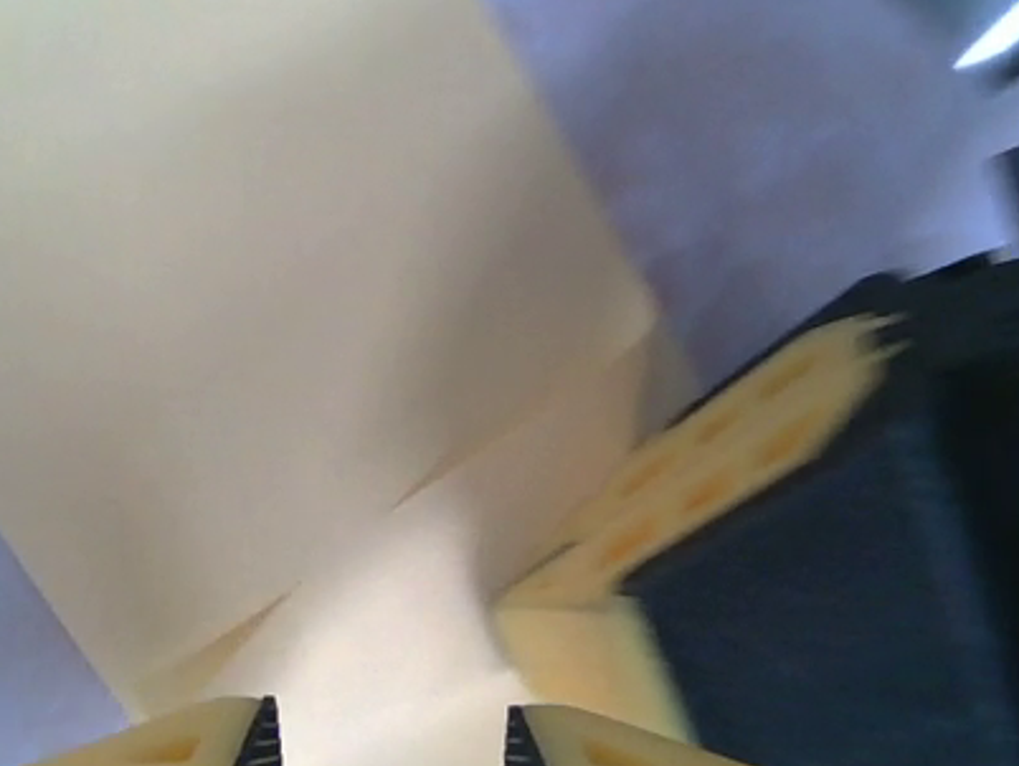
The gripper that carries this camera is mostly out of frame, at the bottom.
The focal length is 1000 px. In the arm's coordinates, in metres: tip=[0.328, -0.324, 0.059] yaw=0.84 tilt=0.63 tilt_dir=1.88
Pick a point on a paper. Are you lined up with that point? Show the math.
Paper: pixel (125, 87)
Where the gripper would land if lowered vertically: (277, 658)
Offset right in the picture ≈ -0.022 m
Offset up in the picture ≈ 0.077 m
Picture right, in the arm's axes = (cos(yaw), sin(yaw)) = (cos(0.84), sin(0.84)) = (0.667, 0.745)
Picture up, in the arm's axes = (-sin(yaw), cos(yaw)) = (-0.745, 0.667)
Move = offset right * picture right + offset up * picture up = -0.022 * (0.667, 0.745) + 0.077 * (-0.745, 0.667) = (-0.072, 0.035) m
New position = tip + move = (0.328, -0.324) + (-0.072, 0.035) = (0.256, -0.289) m
Length of the move = sqrt((-0.072)^2 + 0.035^2) = 0.080 m
Lined up (within 0.02 m)? 0.080 >= 0.02, so no
